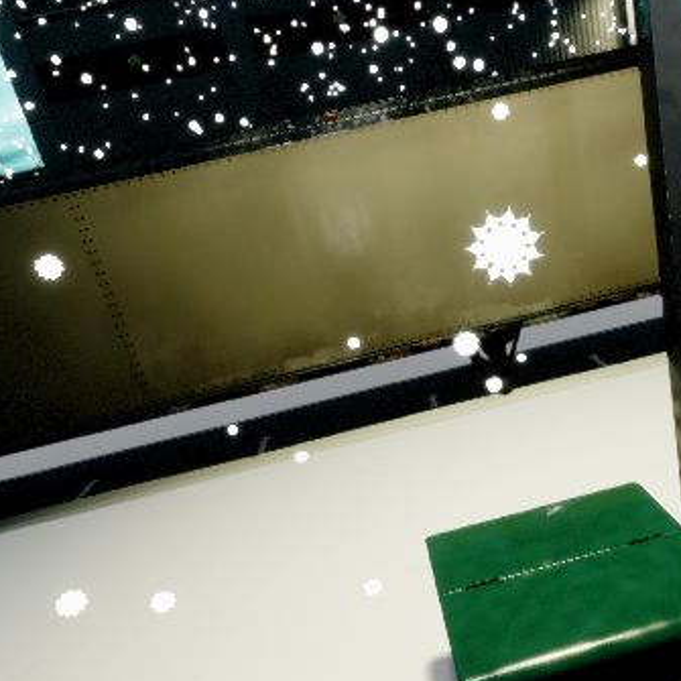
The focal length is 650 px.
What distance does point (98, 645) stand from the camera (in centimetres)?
549

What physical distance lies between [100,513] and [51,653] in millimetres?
2663

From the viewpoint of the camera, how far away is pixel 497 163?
7.36m

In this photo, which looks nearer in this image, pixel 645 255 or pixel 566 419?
pixel 566 419

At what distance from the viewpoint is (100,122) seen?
2767 centimetres

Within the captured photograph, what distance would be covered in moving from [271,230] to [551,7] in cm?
2428

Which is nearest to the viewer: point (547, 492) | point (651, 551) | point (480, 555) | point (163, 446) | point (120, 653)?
point (651, 551)

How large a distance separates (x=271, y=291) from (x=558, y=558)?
16.8 ft

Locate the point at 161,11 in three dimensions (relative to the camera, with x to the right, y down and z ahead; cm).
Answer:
(-646, -1229, 2670)

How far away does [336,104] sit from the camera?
2734 cm

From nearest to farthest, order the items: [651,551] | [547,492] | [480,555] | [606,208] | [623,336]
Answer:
[651,551] → [480,555] → [547,492] → [606,208] → [623,336]

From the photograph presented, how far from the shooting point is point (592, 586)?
2.97 meters

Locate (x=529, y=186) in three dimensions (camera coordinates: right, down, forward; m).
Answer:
(2.22, -1.77, 7.41)

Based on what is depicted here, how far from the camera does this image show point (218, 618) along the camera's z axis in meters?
5.36

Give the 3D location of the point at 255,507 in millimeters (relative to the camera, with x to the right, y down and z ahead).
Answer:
(-879, 1823, 7148)

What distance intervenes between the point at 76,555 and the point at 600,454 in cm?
556

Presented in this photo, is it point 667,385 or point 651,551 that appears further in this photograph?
point 667,385

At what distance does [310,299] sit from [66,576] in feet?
12.5

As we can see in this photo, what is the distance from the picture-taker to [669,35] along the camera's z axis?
299 centimetres

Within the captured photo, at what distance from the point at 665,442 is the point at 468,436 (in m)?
2.21

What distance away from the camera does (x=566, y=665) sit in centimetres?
263

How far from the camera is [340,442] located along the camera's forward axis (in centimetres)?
819
